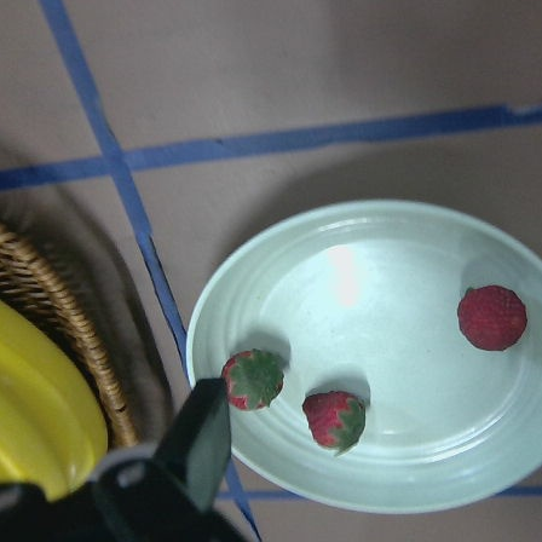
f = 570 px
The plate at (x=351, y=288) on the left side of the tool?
yes
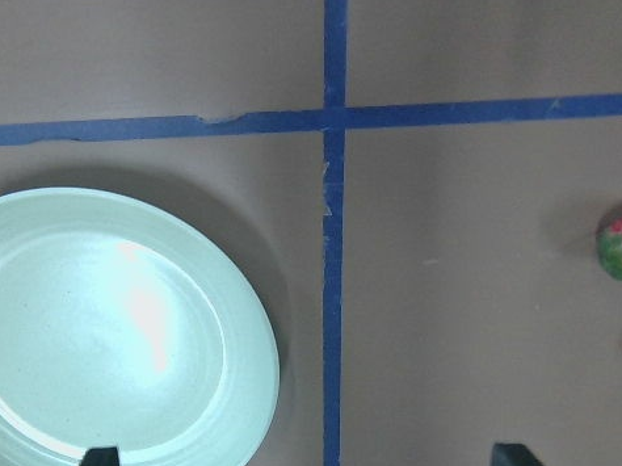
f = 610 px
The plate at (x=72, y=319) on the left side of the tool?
yes
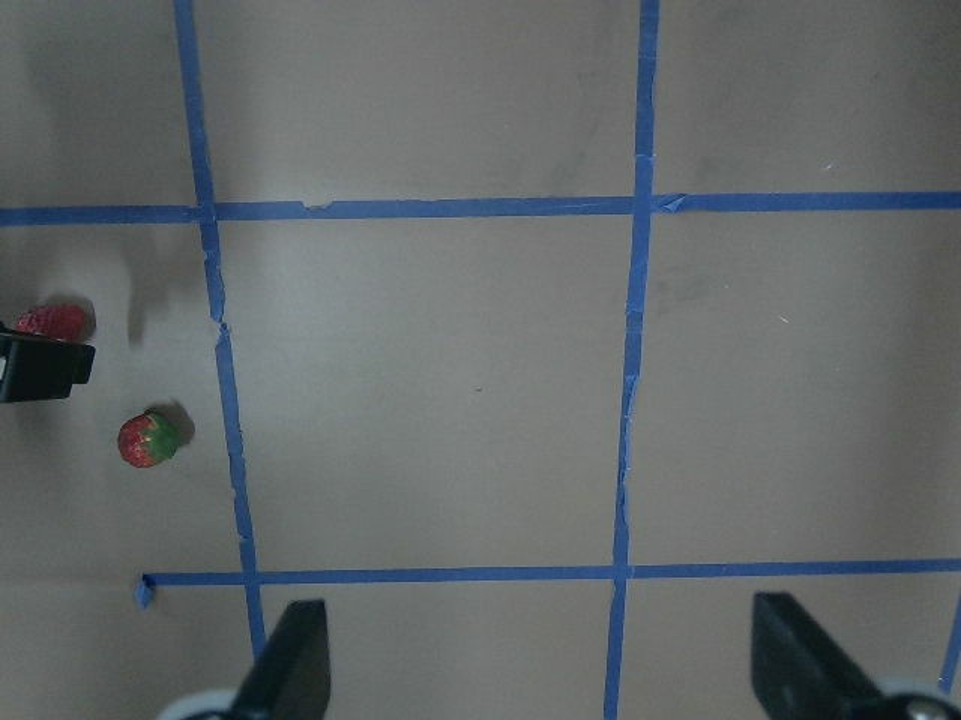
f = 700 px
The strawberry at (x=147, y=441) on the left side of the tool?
yes
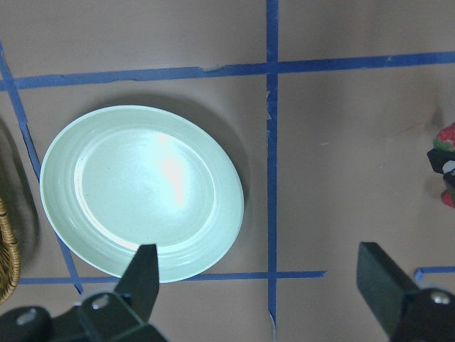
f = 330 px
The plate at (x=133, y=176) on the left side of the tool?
yes
